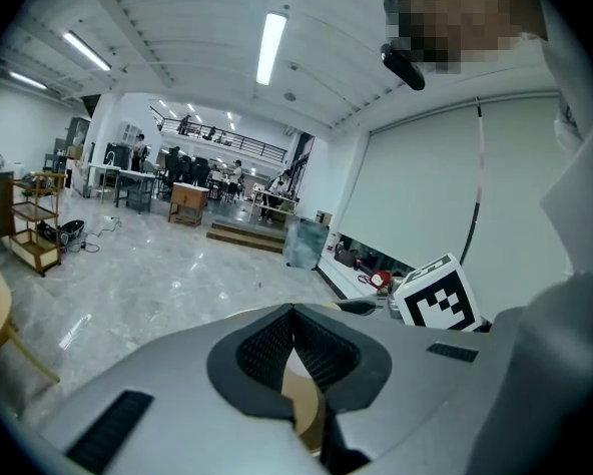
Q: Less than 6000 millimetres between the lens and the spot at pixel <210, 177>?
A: yes
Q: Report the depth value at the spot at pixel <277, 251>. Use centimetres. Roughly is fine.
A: approx. 281 centimetres
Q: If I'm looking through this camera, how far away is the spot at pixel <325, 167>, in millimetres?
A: approx. 2981 millimetres
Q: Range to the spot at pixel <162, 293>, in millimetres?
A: approx. 944 millimetres
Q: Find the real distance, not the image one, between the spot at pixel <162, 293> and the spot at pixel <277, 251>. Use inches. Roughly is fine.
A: approx. 79 inches
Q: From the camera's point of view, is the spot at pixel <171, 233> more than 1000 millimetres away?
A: yes
